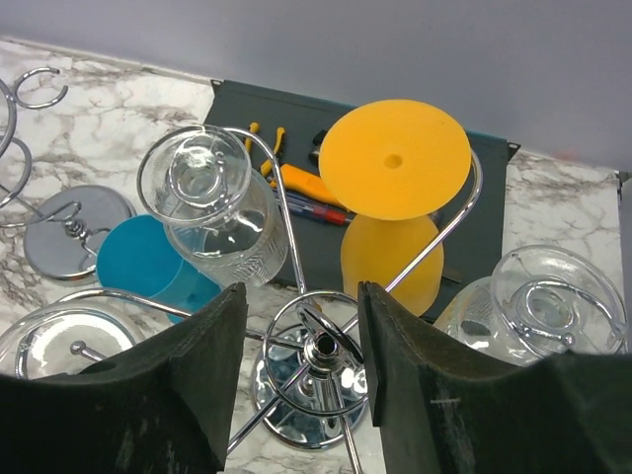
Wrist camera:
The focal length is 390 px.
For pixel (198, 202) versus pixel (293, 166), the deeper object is pixel (293, 166).
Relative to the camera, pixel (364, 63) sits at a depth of 54.9 cm.
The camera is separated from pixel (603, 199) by 58.4 cm.
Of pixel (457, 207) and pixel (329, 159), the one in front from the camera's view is pixel (329, 159).
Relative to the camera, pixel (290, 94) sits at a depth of 59.0 cm.
